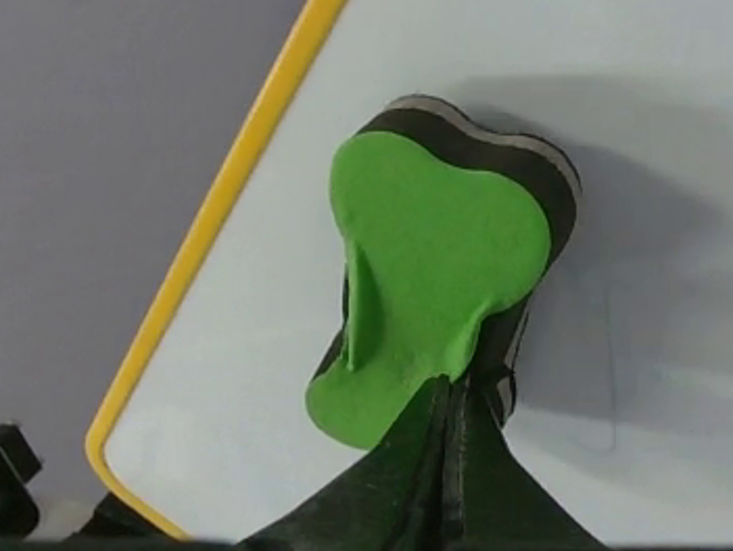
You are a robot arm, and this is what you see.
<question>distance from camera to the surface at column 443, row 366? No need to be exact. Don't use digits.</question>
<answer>one hundred forty-two millimetres</answer>
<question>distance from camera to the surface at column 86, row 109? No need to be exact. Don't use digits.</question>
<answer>five hundred forty-three millimetres</answer>
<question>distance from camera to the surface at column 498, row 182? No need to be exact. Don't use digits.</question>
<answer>one hundred twenty-two millimetres</answer>
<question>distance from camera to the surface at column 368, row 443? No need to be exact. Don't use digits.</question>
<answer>one hundred sixty-one millimetres</answer>
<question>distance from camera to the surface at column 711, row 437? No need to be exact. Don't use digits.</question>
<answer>one hundred sixty-seven millimetres</answer>
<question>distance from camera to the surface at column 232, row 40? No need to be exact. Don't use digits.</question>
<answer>five hundred fifty-five millimetres</answer>
